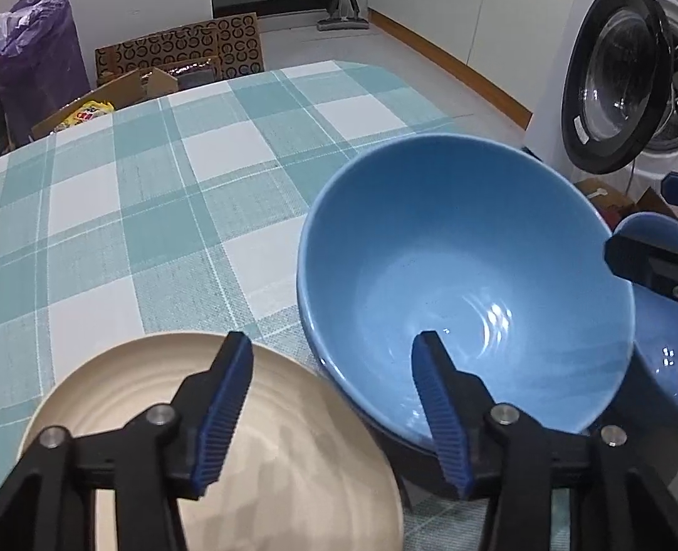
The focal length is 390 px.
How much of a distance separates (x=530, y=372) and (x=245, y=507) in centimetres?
17.1

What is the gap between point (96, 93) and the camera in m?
0.677

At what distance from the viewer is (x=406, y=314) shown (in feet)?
0.772

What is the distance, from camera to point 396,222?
0.749 feet

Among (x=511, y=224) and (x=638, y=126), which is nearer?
(x=511, y=224)

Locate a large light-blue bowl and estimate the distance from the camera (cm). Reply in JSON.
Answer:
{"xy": [467, 288], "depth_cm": 24.4}

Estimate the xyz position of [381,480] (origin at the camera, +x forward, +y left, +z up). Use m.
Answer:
(0.164, -0.020, -0.098)

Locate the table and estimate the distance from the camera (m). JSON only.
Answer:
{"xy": [97, 212], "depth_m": 0.290}

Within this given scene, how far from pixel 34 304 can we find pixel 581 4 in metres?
1.259

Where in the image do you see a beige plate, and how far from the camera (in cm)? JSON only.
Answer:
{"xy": [235, 482], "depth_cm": 17.9}

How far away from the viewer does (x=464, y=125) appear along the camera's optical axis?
3.964 feet

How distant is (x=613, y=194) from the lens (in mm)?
840

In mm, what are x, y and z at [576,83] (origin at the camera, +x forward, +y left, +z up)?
(797, -650, 501)

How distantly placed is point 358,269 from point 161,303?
0.141 metres

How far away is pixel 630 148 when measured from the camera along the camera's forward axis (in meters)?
0.547

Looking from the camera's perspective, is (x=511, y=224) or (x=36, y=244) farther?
(x=36, y=244)

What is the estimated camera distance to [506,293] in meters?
0.235

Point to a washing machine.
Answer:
[668, 74]

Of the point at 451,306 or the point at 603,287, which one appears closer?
the point at 603,287

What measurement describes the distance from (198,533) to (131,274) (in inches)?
7.40

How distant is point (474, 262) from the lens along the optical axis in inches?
9.62
